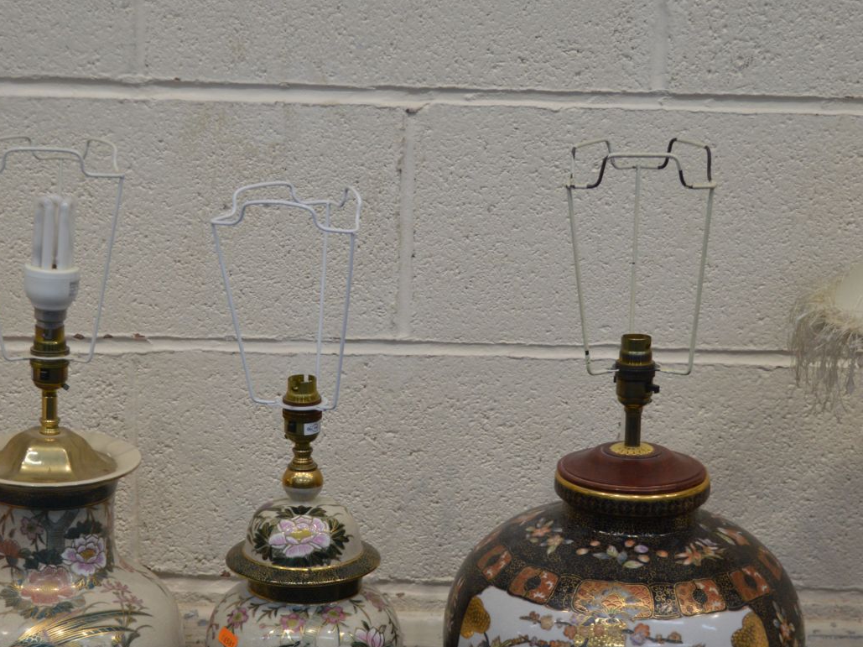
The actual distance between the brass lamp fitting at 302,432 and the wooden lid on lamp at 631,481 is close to 0.8 feet.
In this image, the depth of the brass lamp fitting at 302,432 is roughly 5.4 feet.
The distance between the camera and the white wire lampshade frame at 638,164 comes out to 5.8 feet.
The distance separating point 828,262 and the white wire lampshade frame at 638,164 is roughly 0.6 feet.
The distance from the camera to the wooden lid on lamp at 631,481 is 5.3 feet.
